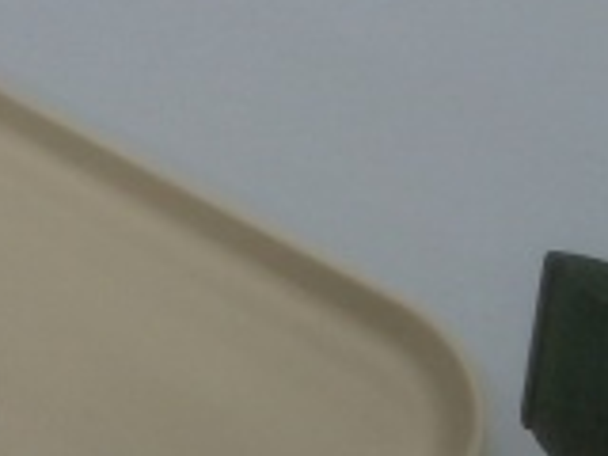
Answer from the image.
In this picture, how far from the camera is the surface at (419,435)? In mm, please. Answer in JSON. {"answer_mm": 202}
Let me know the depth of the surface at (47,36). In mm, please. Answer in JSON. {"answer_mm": 302}
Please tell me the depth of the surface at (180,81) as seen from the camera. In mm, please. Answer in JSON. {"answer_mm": 293}
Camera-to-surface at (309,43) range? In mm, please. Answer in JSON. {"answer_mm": 322}
